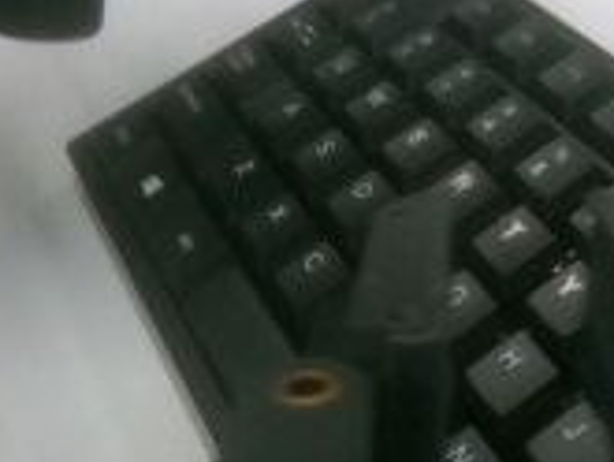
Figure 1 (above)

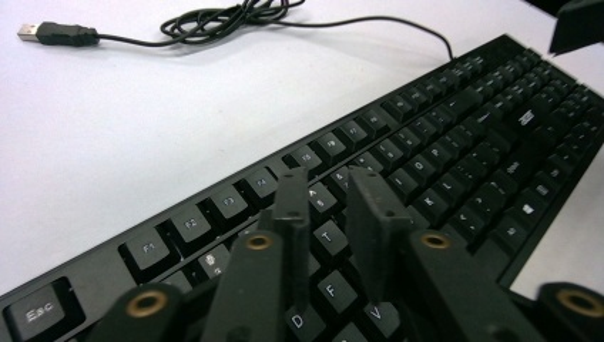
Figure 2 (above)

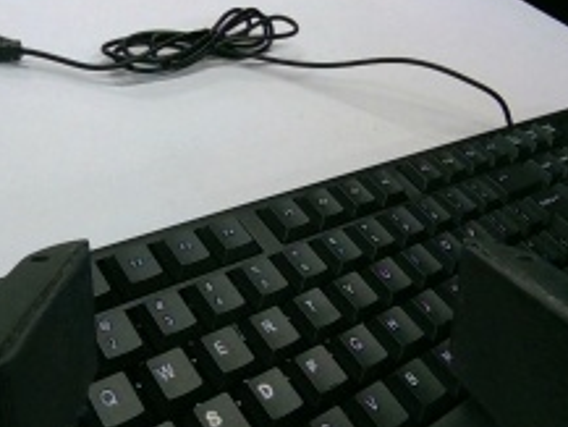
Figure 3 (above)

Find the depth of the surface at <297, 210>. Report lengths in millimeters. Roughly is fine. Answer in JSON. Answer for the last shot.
{"estimate_mm": 226}
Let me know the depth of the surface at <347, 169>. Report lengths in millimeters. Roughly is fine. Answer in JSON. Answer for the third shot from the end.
{"estimate_mm": 196}
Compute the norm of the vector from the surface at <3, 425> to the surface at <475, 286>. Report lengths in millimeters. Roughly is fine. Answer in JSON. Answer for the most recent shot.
{"estimate_mm": 73}
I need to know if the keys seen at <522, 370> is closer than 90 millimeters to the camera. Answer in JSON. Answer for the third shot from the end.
{"estimate": false}
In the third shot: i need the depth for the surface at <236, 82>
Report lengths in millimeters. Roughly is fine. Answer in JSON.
{"estimate_mm": 337}
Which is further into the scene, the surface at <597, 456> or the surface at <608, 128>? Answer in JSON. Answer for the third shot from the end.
{"estimate": "surface at <608, 128>"}
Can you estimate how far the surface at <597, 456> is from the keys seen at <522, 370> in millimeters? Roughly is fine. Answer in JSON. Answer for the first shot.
{"estimate_mm": 21}
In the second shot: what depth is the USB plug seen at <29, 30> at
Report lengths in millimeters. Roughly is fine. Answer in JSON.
{"estimate_mm": 204}
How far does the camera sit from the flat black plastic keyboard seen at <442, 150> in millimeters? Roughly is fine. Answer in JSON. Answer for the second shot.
{"estimate_mm": 191}
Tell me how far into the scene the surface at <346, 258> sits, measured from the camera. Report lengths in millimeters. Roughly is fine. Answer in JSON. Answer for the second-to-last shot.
{"estimate_mm": 141}
